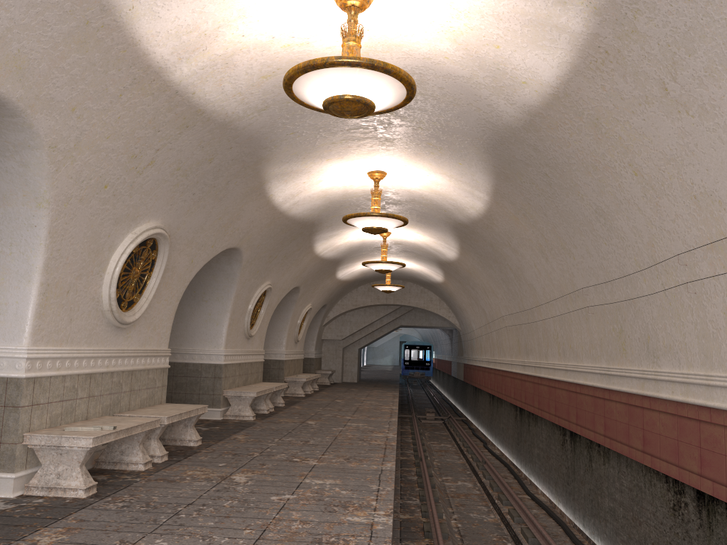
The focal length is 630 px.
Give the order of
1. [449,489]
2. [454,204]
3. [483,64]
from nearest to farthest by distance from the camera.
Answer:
[483,64], [454,204], [449,489]

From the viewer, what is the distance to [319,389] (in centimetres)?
2060

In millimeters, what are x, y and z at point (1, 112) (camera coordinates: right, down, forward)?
(-2489, -1100, 4324)

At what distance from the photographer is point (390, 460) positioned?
758 cm

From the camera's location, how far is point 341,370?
25199mm

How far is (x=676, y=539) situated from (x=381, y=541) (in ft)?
9.97

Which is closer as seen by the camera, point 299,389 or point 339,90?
point 339,90

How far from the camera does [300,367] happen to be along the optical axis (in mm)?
19985

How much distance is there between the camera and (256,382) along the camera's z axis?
13900 millimetres

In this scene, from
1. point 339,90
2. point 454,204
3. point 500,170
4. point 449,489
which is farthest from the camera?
point 449,489

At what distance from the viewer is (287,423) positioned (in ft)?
36.0

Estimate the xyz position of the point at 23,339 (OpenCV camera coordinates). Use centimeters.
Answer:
(-289, 57, 535)

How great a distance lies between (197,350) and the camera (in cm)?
1130

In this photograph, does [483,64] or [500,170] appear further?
[500,170]

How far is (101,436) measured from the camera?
17.8ft

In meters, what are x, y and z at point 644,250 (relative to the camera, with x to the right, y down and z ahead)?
(2.56, -0.20, 5.73)

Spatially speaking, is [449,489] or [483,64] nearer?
[483,64]

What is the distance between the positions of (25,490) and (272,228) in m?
6.10

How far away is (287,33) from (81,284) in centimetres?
306

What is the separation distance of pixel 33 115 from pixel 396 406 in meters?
11.9

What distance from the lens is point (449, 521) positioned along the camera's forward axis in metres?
9.09

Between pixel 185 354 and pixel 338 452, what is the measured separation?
14.5 ft

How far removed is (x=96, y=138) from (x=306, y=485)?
3.66 meters
